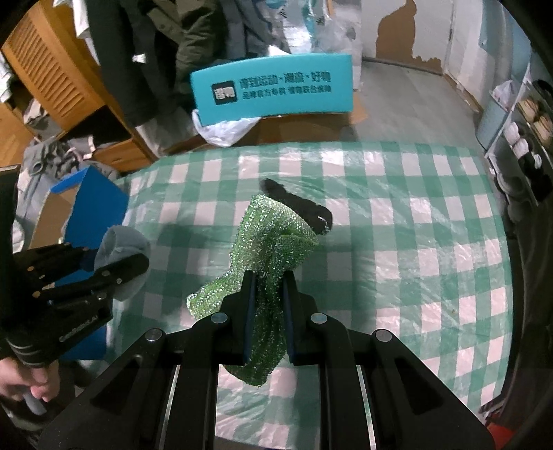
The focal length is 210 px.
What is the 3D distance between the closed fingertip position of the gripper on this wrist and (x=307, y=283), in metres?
0.122

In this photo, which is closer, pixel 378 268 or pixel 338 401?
pixel 338 401

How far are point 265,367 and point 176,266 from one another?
0.209 m

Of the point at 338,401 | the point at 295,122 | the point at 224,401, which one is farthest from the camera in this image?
the point at 295,122

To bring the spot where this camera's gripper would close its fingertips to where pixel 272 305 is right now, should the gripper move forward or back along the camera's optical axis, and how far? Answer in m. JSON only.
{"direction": "back", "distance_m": 0.020}

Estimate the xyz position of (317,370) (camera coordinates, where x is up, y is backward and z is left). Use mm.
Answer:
(-159, -187, -54)

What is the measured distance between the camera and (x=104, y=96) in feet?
1.642

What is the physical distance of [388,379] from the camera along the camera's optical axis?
43 millimetres

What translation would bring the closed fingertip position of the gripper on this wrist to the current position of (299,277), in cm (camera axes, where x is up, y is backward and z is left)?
(-2.6, -11.4, -3.7)

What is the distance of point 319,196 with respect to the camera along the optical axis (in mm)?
272

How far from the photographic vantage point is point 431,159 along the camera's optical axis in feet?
0.792

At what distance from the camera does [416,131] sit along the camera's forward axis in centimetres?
72.4

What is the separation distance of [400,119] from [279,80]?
29.21 inches

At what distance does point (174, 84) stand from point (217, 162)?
34.9 centimetres

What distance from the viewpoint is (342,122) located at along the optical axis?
1.528 ft

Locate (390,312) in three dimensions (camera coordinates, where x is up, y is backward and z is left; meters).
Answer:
(-0.102, -0.201, -0.141)

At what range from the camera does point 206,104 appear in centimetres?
41.2

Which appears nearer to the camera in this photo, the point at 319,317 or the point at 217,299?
the point at 319,317

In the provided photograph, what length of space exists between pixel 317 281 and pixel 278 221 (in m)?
0.135

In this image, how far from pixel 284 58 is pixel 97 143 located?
3.342 ft

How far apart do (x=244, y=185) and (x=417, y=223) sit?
24.5 centimetres

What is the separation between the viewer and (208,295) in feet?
0.441

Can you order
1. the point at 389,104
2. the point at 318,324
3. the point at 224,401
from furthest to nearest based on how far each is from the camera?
the point at 389,104, the point at 224,401, the point at 318,324

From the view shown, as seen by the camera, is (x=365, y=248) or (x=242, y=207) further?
(x=242, y=207)

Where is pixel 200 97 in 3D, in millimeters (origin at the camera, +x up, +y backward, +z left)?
(281, -399, 150)

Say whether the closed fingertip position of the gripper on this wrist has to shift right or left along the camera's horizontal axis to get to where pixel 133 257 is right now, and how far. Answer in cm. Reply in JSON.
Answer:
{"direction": "left", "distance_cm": 11.4}

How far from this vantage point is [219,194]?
11.88 inches
